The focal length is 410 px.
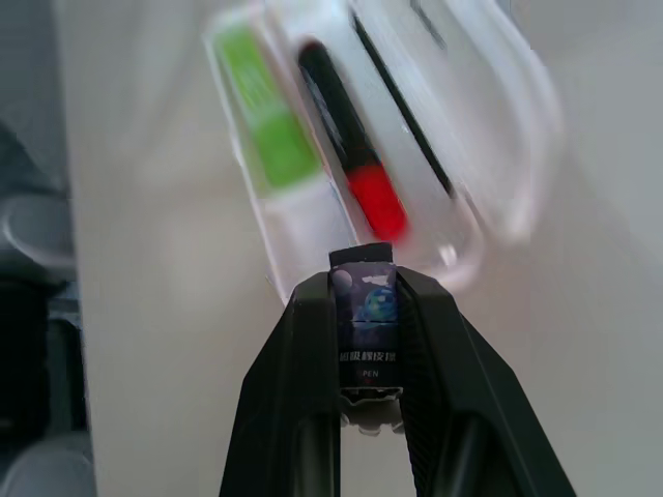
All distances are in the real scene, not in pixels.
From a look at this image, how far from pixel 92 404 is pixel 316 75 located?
0.642 ft

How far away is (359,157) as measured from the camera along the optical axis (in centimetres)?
19.9

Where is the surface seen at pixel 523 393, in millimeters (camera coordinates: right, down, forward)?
(31, 22, 63)

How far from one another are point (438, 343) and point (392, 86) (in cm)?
18.1

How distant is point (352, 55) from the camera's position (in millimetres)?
228

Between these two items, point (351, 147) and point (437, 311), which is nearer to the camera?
point (437, 311)

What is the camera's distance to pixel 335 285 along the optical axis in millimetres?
90

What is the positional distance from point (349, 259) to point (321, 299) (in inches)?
0.81

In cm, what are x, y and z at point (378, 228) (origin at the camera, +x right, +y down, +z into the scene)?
(2.4, -0.9, 18.7)

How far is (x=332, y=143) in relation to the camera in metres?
0.207

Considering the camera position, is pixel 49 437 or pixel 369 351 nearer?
pixel 369 351

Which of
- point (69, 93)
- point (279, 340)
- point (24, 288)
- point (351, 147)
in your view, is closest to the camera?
point (279, 340)

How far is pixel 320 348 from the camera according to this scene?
0.217ft

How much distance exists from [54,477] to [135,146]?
252 mm

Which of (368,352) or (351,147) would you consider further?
(351,147)

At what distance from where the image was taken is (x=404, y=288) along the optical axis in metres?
0.084

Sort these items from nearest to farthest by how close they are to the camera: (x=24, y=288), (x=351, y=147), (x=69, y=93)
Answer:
1. (x=351, y=147)
2. (x=69, y=93)
3. (x=24, y=288)

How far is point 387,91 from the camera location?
0.708 feet

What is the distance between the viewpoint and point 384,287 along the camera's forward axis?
88 millimetres

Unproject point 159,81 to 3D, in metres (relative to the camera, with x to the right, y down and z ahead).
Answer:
(-0.103, -0.104, 0.253)

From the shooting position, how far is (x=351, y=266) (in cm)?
9.2

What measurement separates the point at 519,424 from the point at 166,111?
245 mm

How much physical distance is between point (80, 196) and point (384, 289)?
219 mm
